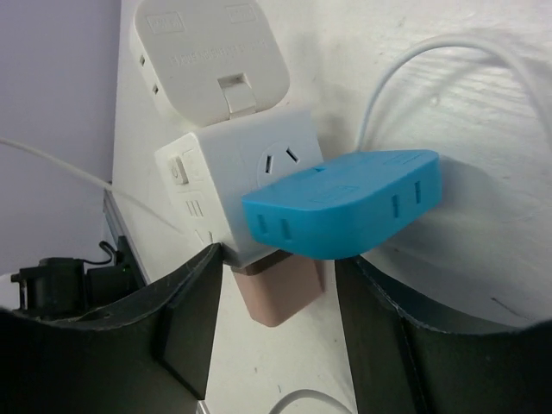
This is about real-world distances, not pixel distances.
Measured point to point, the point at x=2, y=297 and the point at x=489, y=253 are 53.2 centimeters apart.
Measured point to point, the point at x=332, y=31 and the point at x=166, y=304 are 16.5 centimeters apart.
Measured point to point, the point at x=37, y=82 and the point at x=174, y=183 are 62.2 centimeters apart.
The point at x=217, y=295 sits 13.8 centimeters from the camera.
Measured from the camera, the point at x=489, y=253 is 12.3 centimeters away.
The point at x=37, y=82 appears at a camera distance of 59.2 centimeters.
